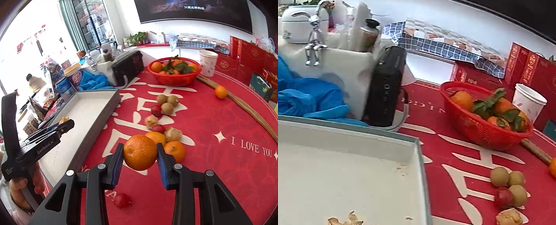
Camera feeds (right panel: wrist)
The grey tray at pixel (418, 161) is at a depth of 232 millimetres.
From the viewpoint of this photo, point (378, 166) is 245 millimetres away.
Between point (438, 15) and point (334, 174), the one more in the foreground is point (334, 174).
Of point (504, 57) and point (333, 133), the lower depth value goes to point (333, 133).
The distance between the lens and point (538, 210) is 268 millimetres.
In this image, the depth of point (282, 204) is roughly 166 millimetres.
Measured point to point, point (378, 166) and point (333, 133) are 59 millimetres apart.
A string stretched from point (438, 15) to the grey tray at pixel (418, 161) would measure 1761 millimetres.
